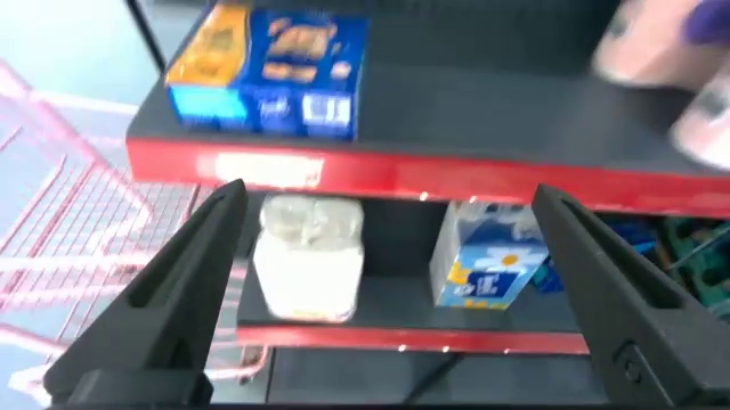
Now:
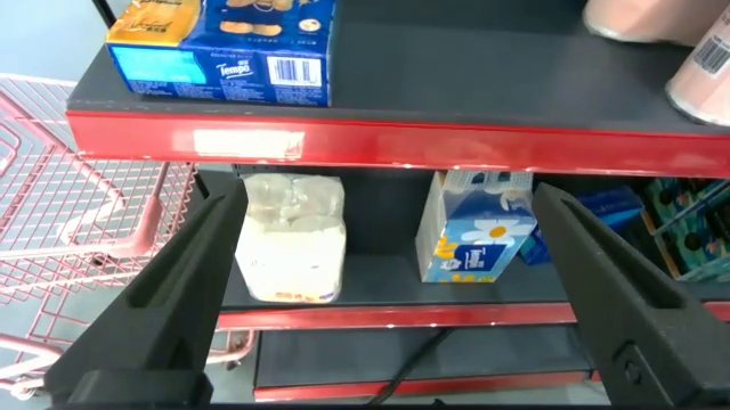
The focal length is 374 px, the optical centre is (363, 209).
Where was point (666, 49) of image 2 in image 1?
[672, 94]
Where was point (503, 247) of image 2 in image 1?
[515, 275]
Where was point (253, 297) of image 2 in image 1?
[271, 313]
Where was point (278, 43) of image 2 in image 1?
[313, 83]
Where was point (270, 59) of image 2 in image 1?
[305, 97]
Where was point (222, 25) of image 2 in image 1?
[265, 67]
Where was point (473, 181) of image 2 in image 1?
[487, 210]
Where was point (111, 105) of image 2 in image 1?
[163, 134]
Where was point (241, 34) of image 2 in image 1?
[281, 75]
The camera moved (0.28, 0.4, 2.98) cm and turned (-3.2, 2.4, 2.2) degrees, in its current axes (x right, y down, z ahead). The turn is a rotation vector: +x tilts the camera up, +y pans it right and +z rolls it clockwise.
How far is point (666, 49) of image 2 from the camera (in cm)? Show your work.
In image 1: (672, 94)
Lens distortion: small
Without the rotation = (672, 94) rotated by (3.2, -2.4, -2.2) degrees = (647, 64)
Shift in x = 647 - 666 = -19 px
Pixels from centre = 647 - 363 = 284 px
Depth = (focal length * move right - pixels from centre * move ahead) / shift = (374 * 0.28 - 284 * 2.98) / (-19) = (104.72 - 846.32) / (-19) = -741.6 / (-19) = 39.0 cm
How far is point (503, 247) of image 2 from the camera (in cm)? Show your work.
In image 1: (515, 275)
Lens distortion: small
Without the rotation = (515, 275) rotated by (3.2, -2.4, -2.2) degrees = (498, 247)
Shift in x = 498 - 503 = -5 px, too small to triangulate
Depth by eye: about 60.7 cm
